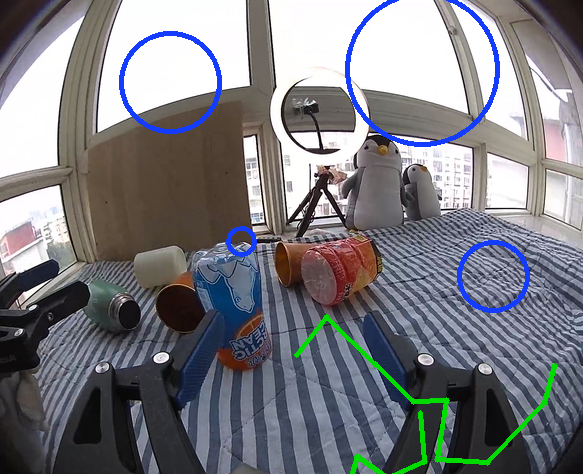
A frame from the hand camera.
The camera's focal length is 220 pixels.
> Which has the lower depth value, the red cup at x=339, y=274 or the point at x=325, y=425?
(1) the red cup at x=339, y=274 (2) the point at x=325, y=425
(2) the point at x=325, y=425
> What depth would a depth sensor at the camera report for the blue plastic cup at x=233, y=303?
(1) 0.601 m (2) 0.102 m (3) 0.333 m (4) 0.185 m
(4) 0.185 m
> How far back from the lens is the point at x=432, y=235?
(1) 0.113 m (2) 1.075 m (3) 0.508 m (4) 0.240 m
(3) 0.508 m
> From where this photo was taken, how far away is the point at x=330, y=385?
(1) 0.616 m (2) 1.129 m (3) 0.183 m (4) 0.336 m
(3) 0.183 m
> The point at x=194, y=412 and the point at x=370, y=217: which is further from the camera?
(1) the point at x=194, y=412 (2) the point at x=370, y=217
(2) the point at x=370, y=217
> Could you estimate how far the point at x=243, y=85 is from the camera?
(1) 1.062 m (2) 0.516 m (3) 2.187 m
(2) 0.516 m
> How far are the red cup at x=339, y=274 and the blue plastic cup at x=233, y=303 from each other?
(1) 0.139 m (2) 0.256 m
(1) 0.139 m
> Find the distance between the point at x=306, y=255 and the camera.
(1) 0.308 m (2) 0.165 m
(1) 0.308 m
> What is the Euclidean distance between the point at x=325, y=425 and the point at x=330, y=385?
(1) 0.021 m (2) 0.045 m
(2) 0.045 m
